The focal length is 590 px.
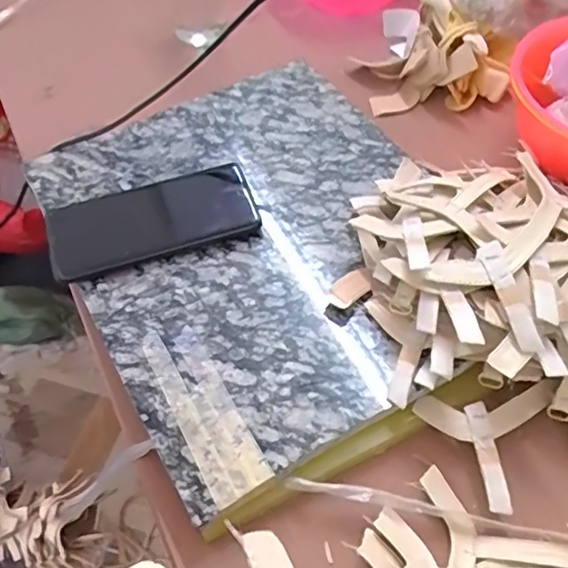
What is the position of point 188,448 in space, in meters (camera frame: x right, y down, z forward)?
(-0.060, 0.104, 0.373)

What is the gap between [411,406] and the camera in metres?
0.398

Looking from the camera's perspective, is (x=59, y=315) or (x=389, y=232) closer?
(x=389, y=232)

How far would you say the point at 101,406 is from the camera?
115.3 cm

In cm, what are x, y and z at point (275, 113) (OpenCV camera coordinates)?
(-0.8, -15.8, 54.8)

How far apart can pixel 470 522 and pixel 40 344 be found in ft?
3.514

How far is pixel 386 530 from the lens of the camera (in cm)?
35.7

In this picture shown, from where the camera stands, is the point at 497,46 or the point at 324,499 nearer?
the point at 324,499

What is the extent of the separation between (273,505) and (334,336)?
0.120 meters

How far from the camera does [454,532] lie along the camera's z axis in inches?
14.49

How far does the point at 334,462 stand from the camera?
383 millimetres

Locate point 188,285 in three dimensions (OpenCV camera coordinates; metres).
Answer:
(-0.072, 0.001, 0.443)

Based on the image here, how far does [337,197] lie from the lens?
0.494 metres

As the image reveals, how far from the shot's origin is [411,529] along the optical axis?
0.367 metres

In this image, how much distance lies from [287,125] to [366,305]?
0.202 m

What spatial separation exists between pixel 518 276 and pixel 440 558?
0.179m

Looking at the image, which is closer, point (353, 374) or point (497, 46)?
point (353, 374)

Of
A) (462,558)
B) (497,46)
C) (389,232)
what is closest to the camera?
(462,558)

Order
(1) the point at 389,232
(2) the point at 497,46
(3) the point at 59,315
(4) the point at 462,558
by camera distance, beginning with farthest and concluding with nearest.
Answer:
(3) the point at 59,315 → (2) the point at 497,46 → (1) the point at 389,232 → (4) the point at 462,558

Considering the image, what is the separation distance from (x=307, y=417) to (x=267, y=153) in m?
0.246

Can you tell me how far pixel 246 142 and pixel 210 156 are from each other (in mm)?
35

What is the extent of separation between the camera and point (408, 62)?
2.023ft

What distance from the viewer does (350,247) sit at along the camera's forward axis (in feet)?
1.520
